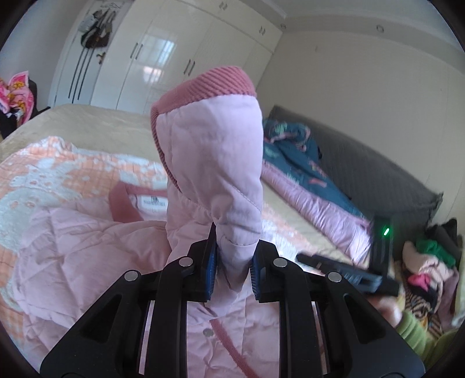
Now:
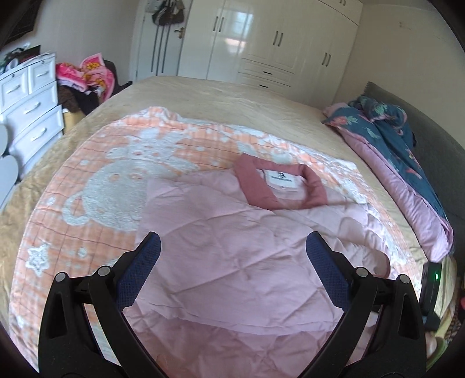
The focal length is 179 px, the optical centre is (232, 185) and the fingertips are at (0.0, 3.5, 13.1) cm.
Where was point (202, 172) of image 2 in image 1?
[81, 200]
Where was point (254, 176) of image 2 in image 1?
[124, 201]
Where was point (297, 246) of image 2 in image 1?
[146, 257]
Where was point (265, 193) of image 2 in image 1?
[132, 216]
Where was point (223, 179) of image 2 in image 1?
[96, 205]
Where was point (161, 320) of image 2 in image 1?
[44, 328]
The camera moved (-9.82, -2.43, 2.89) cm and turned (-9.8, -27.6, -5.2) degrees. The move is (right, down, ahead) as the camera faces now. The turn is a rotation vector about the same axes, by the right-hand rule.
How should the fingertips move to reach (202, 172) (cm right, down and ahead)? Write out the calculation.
Same point in image 1: (81, 200)
Lens distortion: too large to triangulate
Depth ≈ 37.4 cm
Right of the camera = (x − centre x) × depth ÷ focal length = (202 − 232) × 37.4 ÷ 179 = -6.3 cm
Down from the camera = (y − centre y) × depth ÷ focal length = (172 − 185) × 37.4 ÷ 179 = -2.7 cm
From the fingertips = (right, down, depth) − fingertips = (-6.3, -2.7, 37.4) − (0.0, 3.5, 13.1) = (-6.3, -6.2, 24.3) cm
Would closing now pinch that exact spot? no
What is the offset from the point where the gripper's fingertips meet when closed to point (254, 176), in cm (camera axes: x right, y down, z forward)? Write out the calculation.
Same point in image 1: (124, 201)
Lens distortion: too large to triangulate
Depth ≈ 38.0 cm
Right of the camera = (x − centre x) × depth ÷ focal length = (254 − 232) × 38.0 ÷ 179 = 4.7 cm
Down from the camera = (y − centre y) × depth ÷ focal length = (176 − 185) × 38.0 ÷ 179 = -1.9 cm
From the fingertips = (right, down, depth) − fingertips = (4.7, -1.9, 38.0) − (0.0, 3.5, 13.1) = (4.7, -5.4, 24.9) cm
Would closing now pinch that exact spot? no
